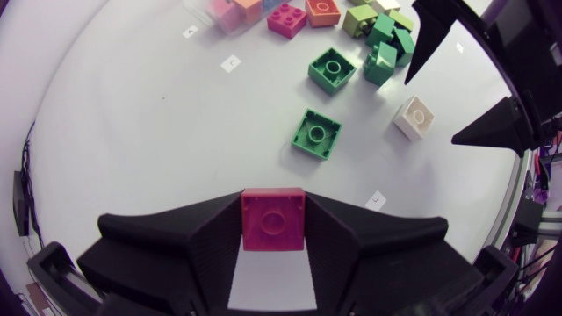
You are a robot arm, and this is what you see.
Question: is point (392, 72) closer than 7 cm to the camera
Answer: no

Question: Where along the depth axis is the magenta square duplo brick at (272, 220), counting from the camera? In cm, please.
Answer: 9.2 cm or so.

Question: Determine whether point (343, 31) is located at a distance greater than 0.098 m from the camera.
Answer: yes

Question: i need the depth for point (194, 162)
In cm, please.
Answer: Point (194, 162) sits about 18.0 cm away.

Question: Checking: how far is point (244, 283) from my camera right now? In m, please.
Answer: Roughly 0.159 m from the viewpoint.

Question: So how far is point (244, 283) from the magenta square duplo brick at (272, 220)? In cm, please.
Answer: Approximately 12.3 cm.

